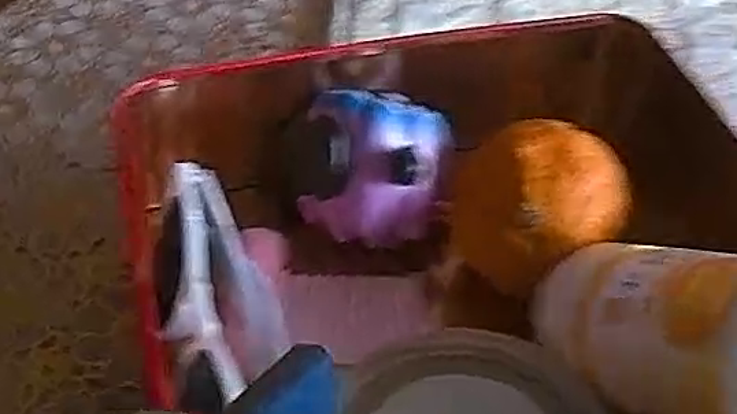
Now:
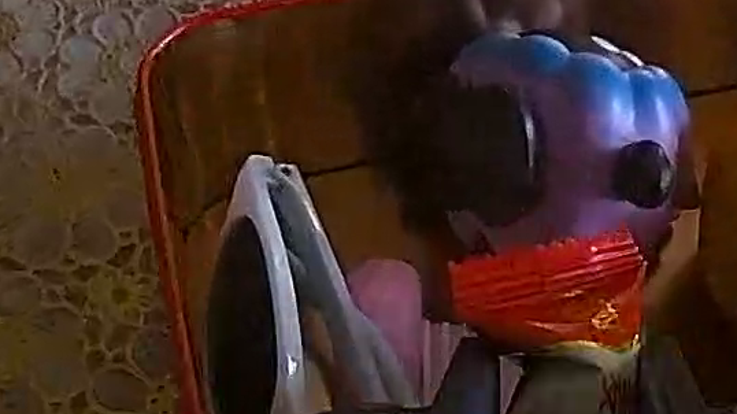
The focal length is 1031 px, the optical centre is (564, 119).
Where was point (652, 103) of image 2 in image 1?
[419, 125]
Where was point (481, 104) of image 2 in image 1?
[316, 130]
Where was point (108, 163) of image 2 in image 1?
[91, 192]
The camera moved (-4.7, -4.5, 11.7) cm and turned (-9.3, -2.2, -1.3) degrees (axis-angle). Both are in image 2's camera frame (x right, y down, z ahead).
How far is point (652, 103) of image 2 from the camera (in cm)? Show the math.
In image 1: (419, 125)
Lens distortion: small
Corrected for the turn = (419, 125) rotated by (9.3, 2.2, 1.3) degrees = (460, -46)
Shift in x = 460 - 652 = -192 px
Pixels from centre = 460 - 564 = -104 px
Depth = (focal length * move right - pixels from centre * move ahead) / shift = (1031 * (-4.7) - (-104) * 11.7) / (-192) = (-4845.7 - (-1216.8)) / (-192) = -3628.9 / (-192) = 18.9 cm
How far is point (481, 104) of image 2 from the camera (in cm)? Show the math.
In image 1: (316, 130)
Lens distortion: small
Corrected for the turn = (316, 130) rotated by (9.3, 2.2, 1.3) degrees = (357, -43)
Shift in y = -43 - 104 = -147 px
Pixels from centre = -43 - 119 = -162 px
Depth = (focal length * move down - pixels from centre * move ahead) / shift = (1031 * (-4.5) - (-162) * 11.7) / (-147) = (-4639.5 - (-1895.4)) / (-147) = -2744.1 / (-147) = 18.7 cm
